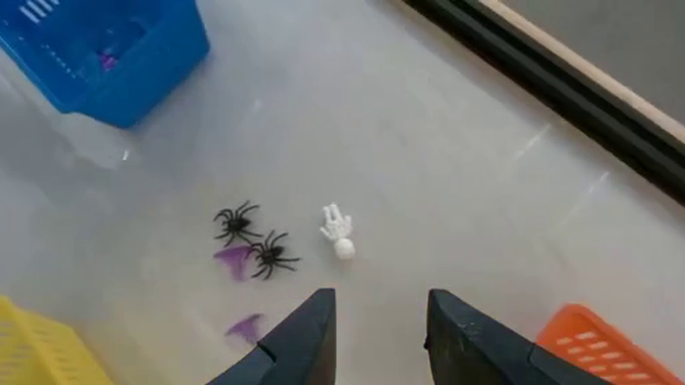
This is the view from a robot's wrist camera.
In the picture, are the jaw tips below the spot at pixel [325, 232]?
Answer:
Yes
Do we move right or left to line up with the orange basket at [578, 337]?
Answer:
Right
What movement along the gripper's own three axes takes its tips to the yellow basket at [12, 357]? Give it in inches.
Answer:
Left: 8.6 inches, down: 4.2 inches, forward: 5.1 inches
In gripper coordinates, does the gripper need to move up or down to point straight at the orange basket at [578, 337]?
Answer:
Down
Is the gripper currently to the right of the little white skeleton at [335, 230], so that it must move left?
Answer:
Yes
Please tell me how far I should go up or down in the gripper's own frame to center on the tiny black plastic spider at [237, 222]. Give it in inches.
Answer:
Down: 1.4 inches
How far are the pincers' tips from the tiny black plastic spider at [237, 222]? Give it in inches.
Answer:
7.9 inches
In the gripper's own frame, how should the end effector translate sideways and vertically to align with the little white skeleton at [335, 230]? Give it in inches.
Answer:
Left: 0.8 inches, down: 1.3 inches
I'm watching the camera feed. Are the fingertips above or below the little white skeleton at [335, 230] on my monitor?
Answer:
Below
